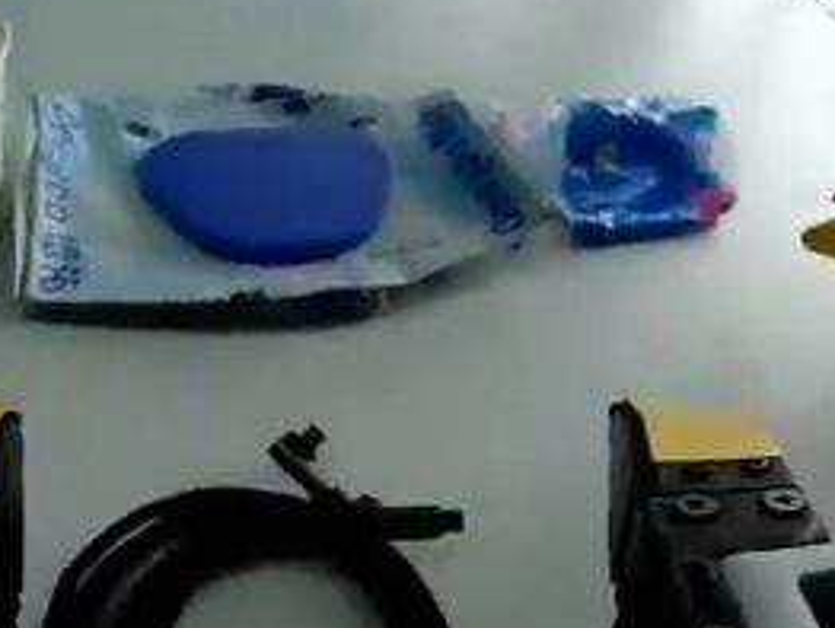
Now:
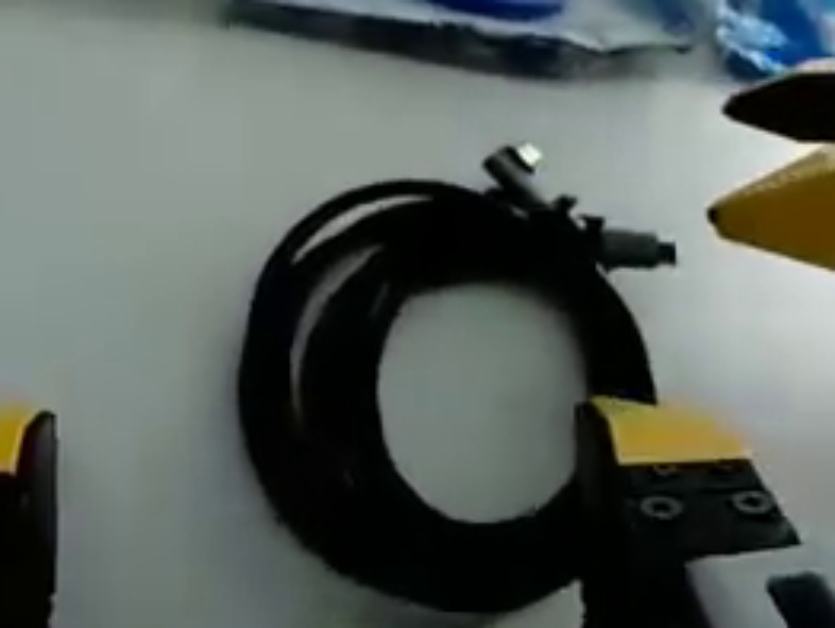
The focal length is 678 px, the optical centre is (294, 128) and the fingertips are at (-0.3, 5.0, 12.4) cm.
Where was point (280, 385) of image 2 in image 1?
out of view
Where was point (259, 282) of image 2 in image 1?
[51, 602]
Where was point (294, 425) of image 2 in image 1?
out of view
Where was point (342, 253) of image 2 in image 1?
[138, 555]
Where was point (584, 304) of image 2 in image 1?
[374, 573]
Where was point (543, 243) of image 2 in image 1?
[328, 524]
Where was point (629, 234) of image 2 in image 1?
[411, 508]
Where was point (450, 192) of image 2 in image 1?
[233, 493]
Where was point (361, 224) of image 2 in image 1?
[147, 533]
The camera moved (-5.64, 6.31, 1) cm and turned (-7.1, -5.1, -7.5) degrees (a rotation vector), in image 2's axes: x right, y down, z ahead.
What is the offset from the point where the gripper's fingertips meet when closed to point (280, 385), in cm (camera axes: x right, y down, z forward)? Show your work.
Match in image 1: out of view, so can't triangulate
Estimated depth: about 13.8 cm
Right of the camera: about -0.3 cm
Down from the camera: about 5.5 cm
From the fingertips = (right, down, depth) - fingertips = (-0.3, 5.5, 13.8) - (-0.3, 5.0, 12.4) = (0.0, 0.5, 1.4) cm
Would the fingertips close on that exact spot? maybe
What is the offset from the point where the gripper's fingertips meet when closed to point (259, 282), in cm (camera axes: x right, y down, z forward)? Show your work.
Match in image 1: (51, 602)
Lens distortion: too large to triangulate
Estimated depth: about 15.4 cm
Right of the camera = (x - centre x) * depth / focal length = (259 - 294) * 15.4 / 678 = -0.8 cm
Down from the camera = (y - centre y) * depth / focal length = (282 - 128) * 15.4 / 678 = 3.5 cm
From the fingertips = (right, down, depth) - fingertips = (-0.8, 3.5, 15.4) - (-0.3, 5.0, 12.4) = (-0.5, -1.5, 3.0) cm
Would the fingertips close on that exact spot? no
